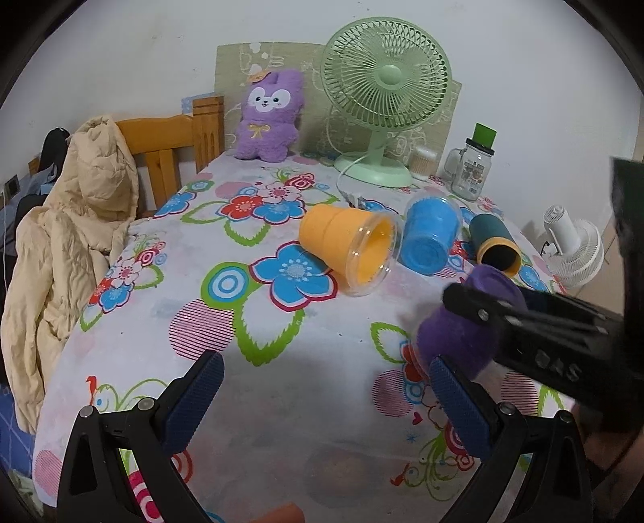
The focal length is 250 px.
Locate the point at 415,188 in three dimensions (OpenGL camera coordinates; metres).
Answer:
(0.192, 0.195, -0.470)

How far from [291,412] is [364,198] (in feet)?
1.113

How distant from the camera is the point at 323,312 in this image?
20.7 cm

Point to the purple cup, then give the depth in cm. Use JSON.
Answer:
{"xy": [463, 334], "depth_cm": 13.8}

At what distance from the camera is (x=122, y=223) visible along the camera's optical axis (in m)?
0.476

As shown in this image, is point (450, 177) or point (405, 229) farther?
point (450, 177)

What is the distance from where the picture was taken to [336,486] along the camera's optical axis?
11.0 cm

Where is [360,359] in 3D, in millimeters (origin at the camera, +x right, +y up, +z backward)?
(27, -60, -179)

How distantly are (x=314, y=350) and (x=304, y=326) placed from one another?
0.023 meters

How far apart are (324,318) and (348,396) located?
0.228ft

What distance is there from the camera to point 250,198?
338mm

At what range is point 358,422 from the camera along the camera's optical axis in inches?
5.65

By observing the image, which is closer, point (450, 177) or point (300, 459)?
point (300, 459)

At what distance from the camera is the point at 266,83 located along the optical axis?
0.392m

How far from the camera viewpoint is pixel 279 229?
28.9cm

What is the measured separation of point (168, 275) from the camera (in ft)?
0.693

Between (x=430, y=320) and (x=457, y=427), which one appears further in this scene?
(x=430, y=320)

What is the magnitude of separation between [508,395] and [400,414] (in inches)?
4.54
